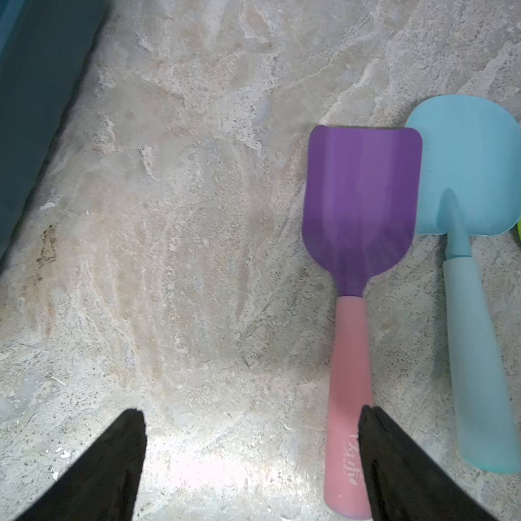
- estimated depth of the purple shovel at (364,163): 19 centimeters
- the purple shovel at (364,163) left-right relation to gripper: right
- Tool tip up/down in camera frame to the purple shovel at (364,163): up
